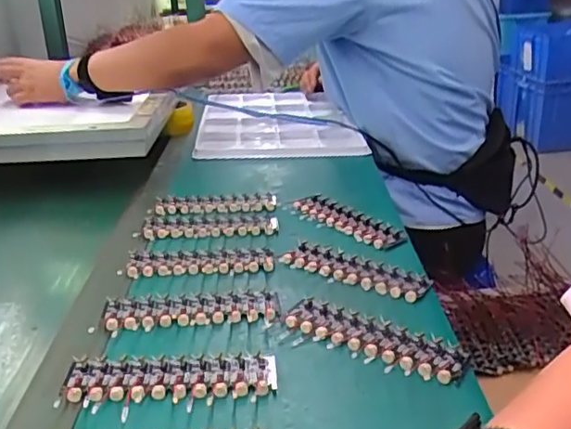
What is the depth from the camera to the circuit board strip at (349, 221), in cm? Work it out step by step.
Edge pixels: (294, 200), (400, 244)
Physical size across the view: about 14.0 cm
Size in pixels = sqrt((400 - 294)^2 + (244 - 200)^2) = 115 px
Focal length: about 590 px
Depth = focal length * physical size / size in pixels = 590 * 14.0 / 115 = 71.8 cm
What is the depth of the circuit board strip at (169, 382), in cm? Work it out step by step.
Edge pixels: (63, 385), (276, 375)
Physical size across the view: about 16.7 cm
Size in pixels = sqrt((276 - 63)^2 + (385 - 375)^2) = 213 px
Depth = focal length * physical size / size in pixels = 590 * 16.7 / 213 = 46.3 cm
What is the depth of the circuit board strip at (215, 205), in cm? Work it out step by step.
Edge pixels: (153, 206), (277, 202)
Physical size across the view: about 16.3 cm
Size in pixels = sqrt((277 - 153)^2 + (206 - 202)^2) = 124 px
Depth = focal length * physical size / size in pixels = 590 * 16.3 / 124 = 77.6 cm
